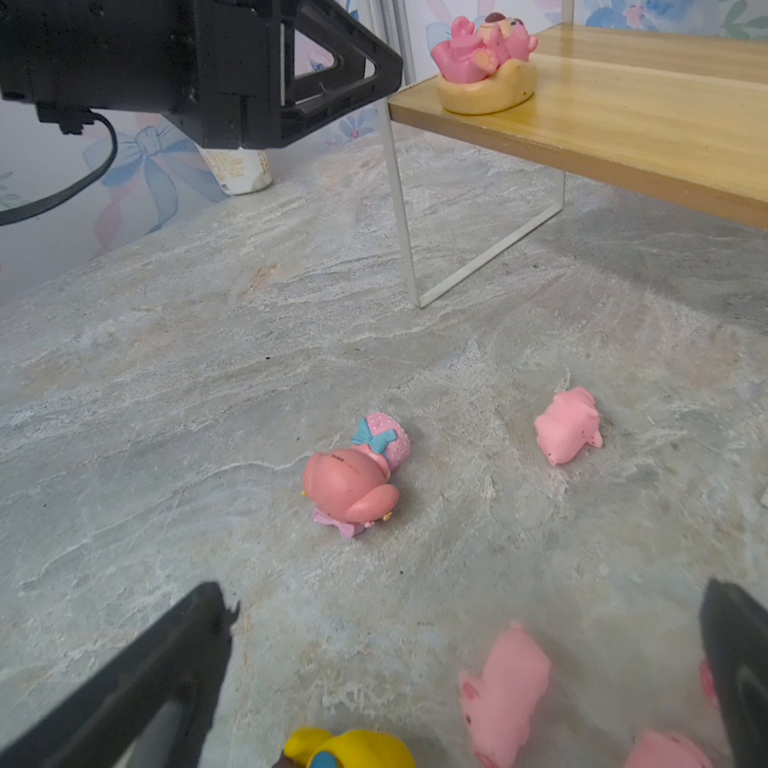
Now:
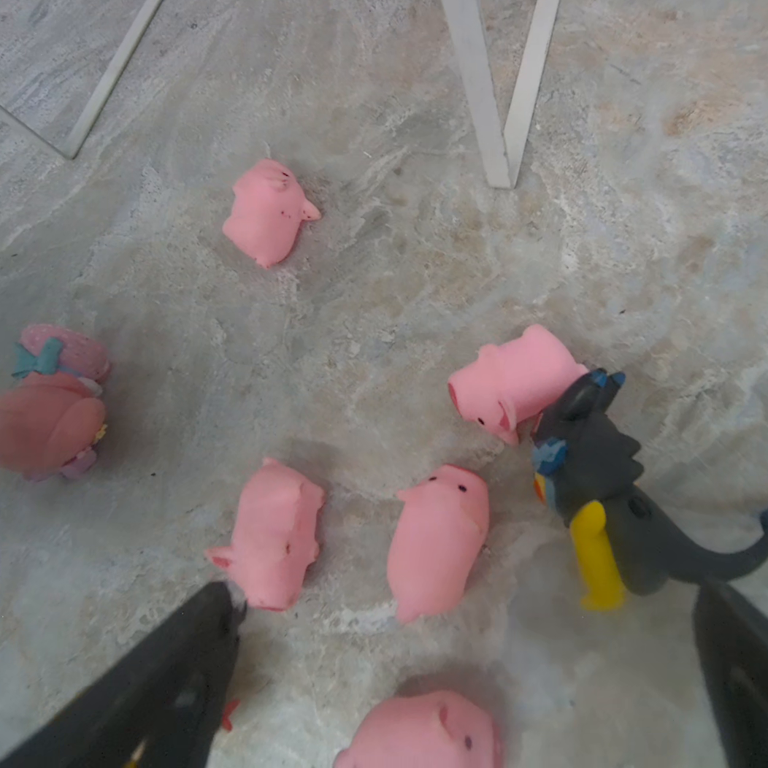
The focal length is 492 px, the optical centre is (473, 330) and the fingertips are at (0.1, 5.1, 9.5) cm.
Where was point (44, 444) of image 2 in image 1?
[353, 502]
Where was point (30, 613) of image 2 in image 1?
[263, 625]
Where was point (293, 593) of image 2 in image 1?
[510, 764]
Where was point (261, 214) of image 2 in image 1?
[571, 426]
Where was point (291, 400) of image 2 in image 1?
[535, 581]
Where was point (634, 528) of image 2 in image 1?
out of view
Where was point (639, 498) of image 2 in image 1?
out of view
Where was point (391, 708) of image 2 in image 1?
out of view
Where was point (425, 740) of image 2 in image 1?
out of view
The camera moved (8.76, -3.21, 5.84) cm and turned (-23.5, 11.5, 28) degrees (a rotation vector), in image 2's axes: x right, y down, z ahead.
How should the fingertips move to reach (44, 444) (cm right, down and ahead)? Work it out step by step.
In image 1: (353, 502)
Lens distortion: small
Corrected for the turn = (353, 502) rotated by (23.5, -11.5, -28) degrees = (306, 363)
Shift in x = 306 - 44 = 262 px
Pixels from centre = 306 - 473 = -167 px
Depth = (focal length · move right - pixels from centre · move ahead) / shift = (492 · 8.76 - (-167) · 5.84) / 262 = (4309.92 - (-975.28)) / 262 = 5285.2 / 262 = 20.2 cm
Right of the camera ≈ -17.6 cm
Down from the camera ≈ 4.4 cm
From the fingertips = (right, down, depth) - fingertips = (-17.6, 4.4, 20.2) - (0.1, 5.1, 9.5) = (-17.7, -0.7, 10.7) cm
Between the fingers? no
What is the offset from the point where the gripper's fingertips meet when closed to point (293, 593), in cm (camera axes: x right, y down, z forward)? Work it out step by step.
In image 1: (510, 764)
Lens distortion: small
Corrected for the turn = (510, 764) rotated by (23.5, -11.5, -28) degrees = (529, 460)
Shift in x = 529 - 293 = 236 px
Pixels from centre = 529 - 473 = 56 px
Depth = (focal length · move right - pixels from centre · move ahead) / shift = (492 · 8.76 - 56 · 5.84) / 236 = (4309.92 - 327.04) / 236 = 3982.88 / 236 = 16.9 cm
Right of the camera ≈ -6.2 cm
Down from the camera ≈ 8.4 cm
From the fingertips = (right, down, depth) - fingertips = (-6.2, 8.4, 16.9) - (0.1, 5.1, 9.5) = (-6.3, 3.3, 7.4) cm
Between the fingers? no
